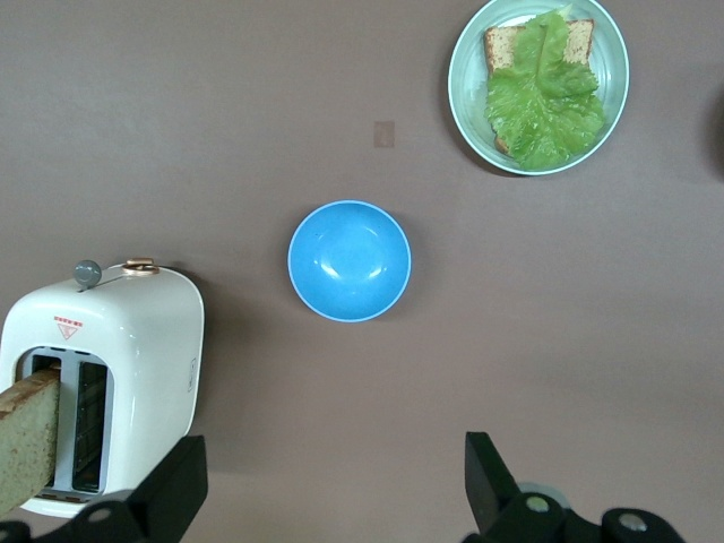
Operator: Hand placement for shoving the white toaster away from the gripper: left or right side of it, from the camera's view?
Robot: Right
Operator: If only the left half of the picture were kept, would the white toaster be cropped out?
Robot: No
